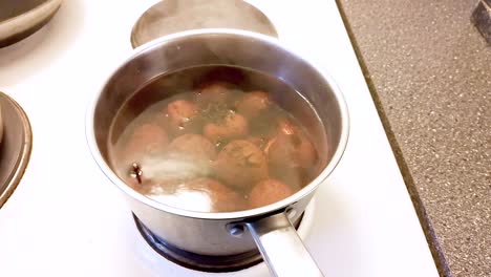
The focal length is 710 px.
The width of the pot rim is 0.200m.
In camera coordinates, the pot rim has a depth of 0.529m.
